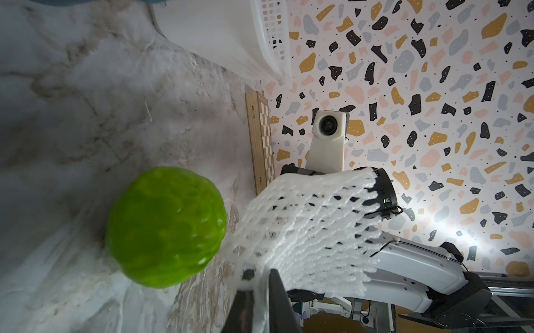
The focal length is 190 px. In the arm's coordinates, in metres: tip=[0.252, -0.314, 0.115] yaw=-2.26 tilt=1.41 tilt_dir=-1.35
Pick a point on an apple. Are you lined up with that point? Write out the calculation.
Apple: at (164, 227)
Going straight down, the gripper lands at: (173, 277)
Offset right in the picture ≈ -0.017 m
Offset up in the picture ≈ 0.024 m
Picture right, in the arm's axes = (cos(yaw), sin(yaw)) = (cos(-2.26), sin(-2.26)) = (-0.636, -0.772)
Picture up, in the arm's axes = (-sin(yaw), cos(yaw)) = (0.772, -0.636)
Move = offset right * picture right + offset up * picture up = -0.017 * (-0.636, -0.772) + 0.024 * (0.772, -0.636) = (0.029, -0.002) m
Target = tip + move = (0.252, -0.314) + (0.029, -0.002) = (0.281, -0.316) m
Length of the move = sqrt(0.029^2 + (-0.002)^2) = 0.029 m
Lined up (within 0.02 m)? 0.029 >= 0.02, so no
